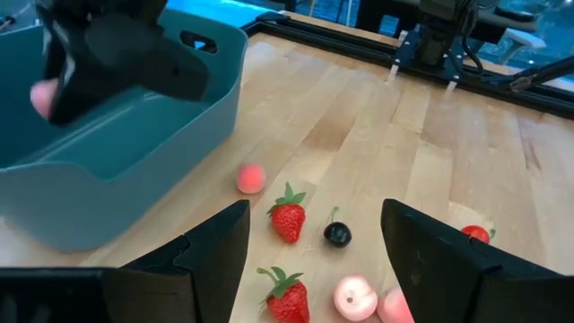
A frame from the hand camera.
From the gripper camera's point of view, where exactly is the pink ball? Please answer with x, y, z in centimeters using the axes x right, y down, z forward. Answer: (-3.9, 1.6, 30.3)
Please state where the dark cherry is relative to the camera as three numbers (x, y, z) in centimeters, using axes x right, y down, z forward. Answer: (4.4, 6.4, 26.4)
